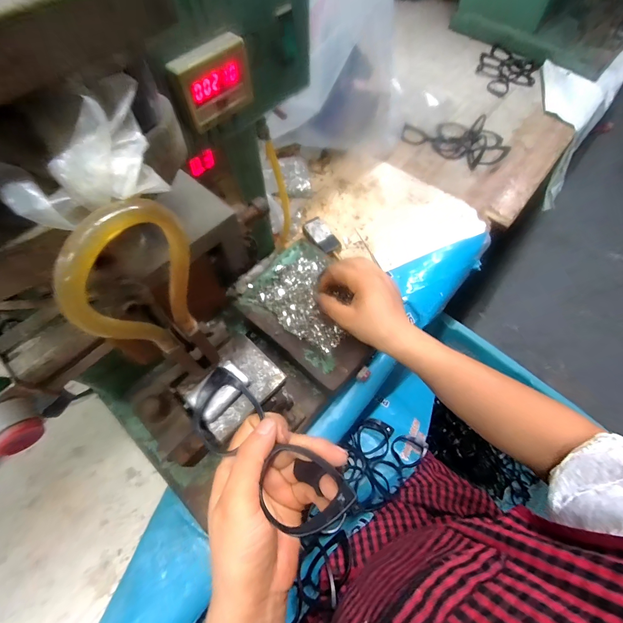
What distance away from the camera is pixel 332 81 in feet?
1.344

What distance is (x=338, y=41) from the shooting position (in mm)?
382

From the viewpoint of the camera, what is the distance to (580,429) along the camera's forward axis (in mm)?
329

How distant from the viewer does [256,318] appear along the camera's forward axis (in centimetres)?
45.2

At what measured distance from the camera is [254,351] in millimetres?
302

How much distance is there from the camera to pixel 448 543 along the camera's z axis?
0.971ft

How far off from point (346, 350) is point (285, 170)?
1.446 ft

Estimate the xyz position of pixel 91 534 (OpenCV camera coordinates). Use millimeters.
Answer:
(-276, 280, 409)

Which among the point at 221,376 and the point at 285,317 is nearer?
the point at 221,376

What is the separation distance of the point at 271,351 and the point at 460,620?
0.325 metres

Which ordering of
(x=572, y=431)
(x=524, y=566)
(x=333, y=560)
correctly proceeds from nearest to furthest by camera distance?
(x=524, y=566) → (x=572, y=431) → (x=333, y=560)

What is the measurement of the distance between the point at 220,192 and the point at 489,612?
389 mm

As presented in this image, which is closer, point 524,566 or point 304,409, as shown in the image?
point 524,566

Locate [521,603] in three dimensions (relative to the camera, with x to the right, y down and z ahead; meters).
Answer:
(0.135, 0.188, 0.209)

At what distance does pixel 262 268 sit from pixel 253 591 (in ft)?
1.220

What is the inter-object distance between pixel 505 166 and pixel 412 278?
2.338 feet

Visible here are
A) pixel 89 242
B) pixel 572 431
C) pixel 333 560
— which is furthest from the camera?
pixel 333 560

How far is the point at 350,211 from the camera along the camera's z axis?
0.687 metres

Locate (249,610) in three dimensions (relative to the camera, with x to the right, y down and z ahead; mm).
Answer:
(-39, 188, 204)

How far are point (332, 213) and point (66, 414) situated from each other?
568 millimetres

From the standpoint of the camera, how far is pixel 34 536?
0.414 meters

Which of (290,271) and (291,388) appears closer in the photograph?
(291,388)

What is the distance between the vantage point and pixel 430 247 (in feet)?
2.139
